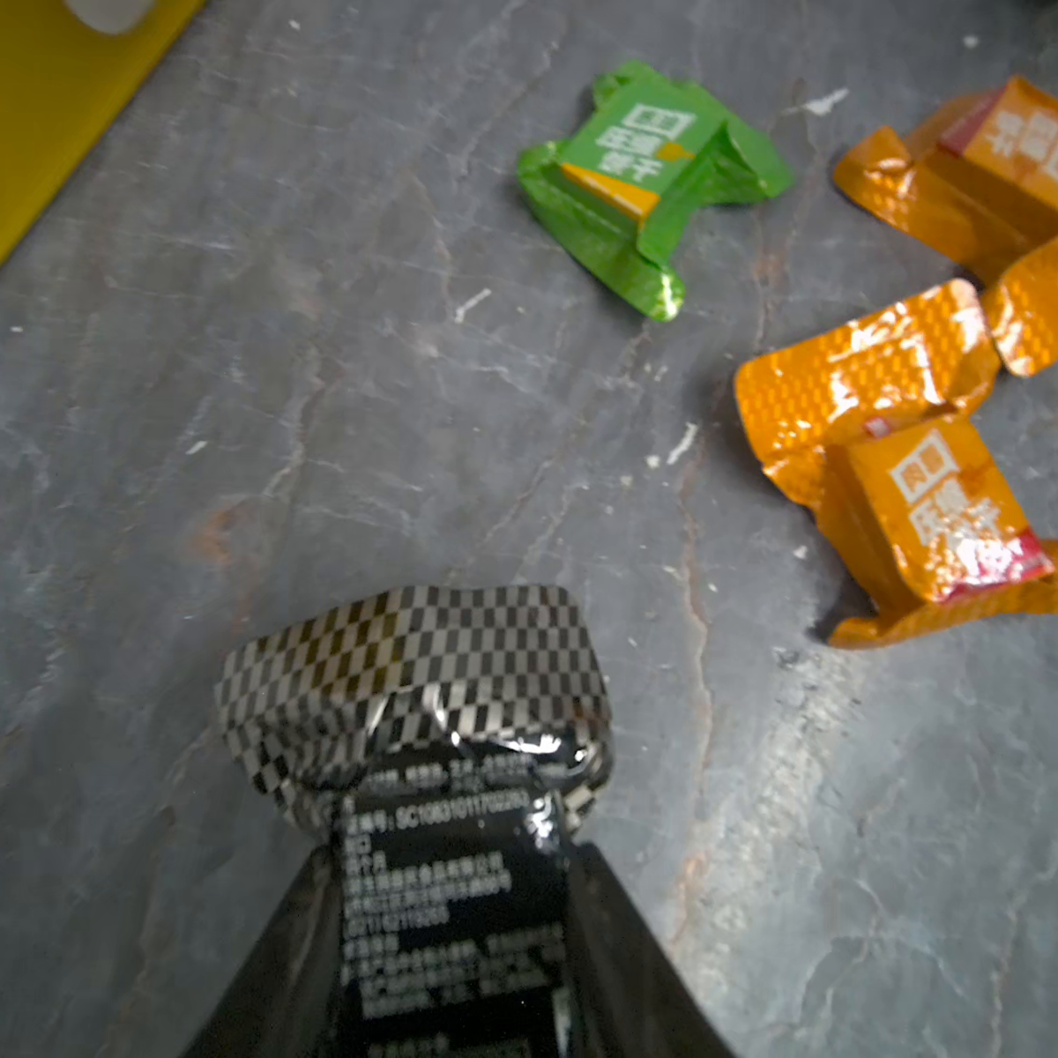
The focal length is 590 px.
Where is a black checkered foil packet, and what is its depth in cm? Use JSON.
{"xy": [418, 666], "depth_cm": 9.2}
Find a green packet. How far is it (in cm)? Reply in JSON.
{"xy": [659, 156], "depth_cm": 16.6}
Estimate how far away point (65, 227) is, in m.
0.192
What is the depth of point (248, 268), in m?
0.186
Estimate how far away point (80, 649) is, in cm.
16.1
